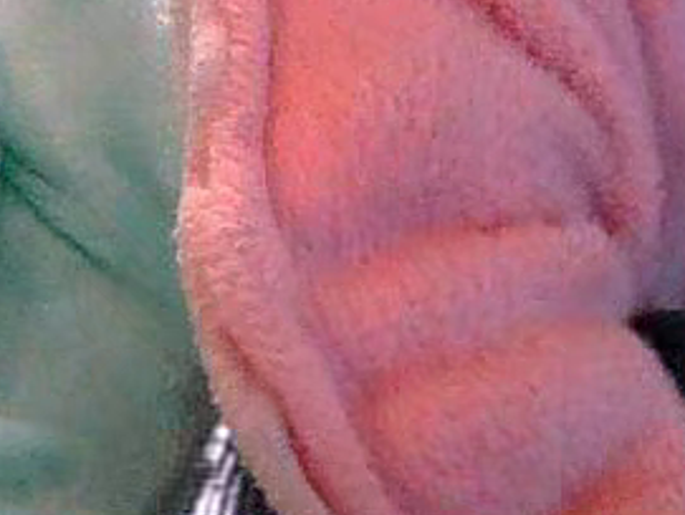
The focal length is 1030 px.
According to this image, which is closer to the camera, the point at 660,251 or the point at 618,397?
the point at 618,397

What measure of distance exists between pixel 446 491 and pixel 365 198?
0.75 inches

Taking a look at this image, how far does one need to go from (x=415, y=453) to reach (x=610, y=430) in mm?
13

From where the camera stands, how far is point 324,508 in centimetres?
6.1

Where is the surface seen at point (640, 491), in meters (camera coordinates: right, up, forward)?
(0.019, -0.015, 0.063)

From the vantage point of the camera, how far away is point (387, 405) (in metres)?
0.062

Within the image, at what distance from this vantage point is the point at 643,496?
6.2 cm

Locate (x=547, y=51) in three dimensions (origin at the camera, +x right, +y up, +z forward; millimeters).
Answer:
(15, 15, 75)

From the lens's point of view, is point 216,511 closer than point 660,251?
Yes

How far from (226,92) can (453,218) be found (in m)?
0.017

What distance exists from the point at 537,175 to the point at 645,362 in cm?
1.5

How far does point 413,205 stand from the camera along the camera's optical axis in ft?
0.218

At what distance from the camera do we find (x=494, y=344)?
6.4 cm

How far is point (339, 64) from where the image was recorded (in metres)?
0.069

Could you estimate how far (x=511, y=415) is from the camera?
0.201 ft

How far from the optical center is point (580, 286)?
0.231ft

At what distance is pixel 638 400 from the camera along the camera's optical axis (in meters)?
0.066

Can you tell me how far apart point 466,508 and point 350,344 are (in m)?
0.012

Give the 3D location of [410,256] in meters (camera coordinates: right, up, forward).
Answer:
(0.004, 0.000, 0.065)
